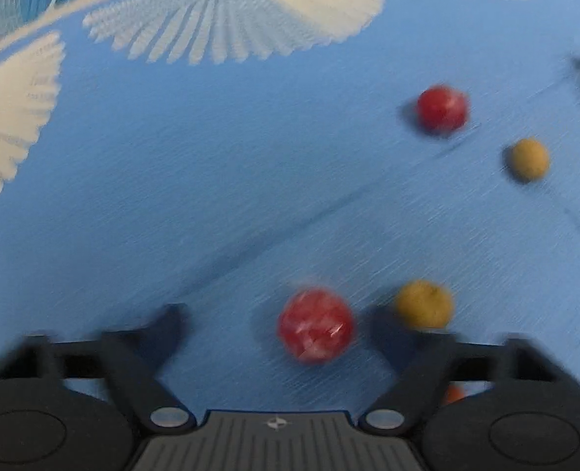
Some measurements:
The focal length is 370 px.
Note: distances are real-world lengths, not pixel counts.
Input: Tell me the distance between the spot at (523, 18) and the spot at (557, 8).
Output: Approx. 117 mm.
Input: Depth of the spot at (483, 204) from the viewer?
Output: Approx. 185 mm.
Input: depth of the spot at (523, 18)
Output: Approx. 279 mm.
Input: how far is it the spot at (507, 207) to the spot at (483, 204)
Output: Approx. 18 mm.
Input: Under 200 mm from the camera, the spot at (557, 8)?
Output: No.
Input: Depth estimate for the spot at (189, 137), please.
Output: Approx. 198 mm.
